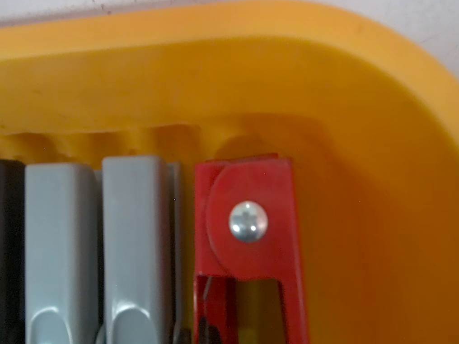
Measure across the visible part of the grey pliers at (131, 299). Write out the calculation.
Real span ≈ 2.4 cm
Edge pixels: (105, 300), (172, 299)
Span in pixels = sqrt((172 - 105)^2 + (300 - 299)^2) = 67 px
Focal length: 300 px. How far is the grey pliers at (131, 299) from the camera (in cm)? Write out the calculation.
Distance from the camera = focal length * real span / span in pixels = 300 * 2.4 / 67 = 10.7 cm
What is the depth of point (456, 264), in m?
0.069
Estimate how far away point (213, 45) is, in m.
0.072
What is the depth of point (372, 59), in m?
0.064
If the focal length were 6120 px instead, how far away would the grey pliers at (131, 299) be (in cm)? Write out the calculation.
Distance from the camera = focal length * real span / span in pixels = 6120 * 2.4 / 67 = 219.2 cm
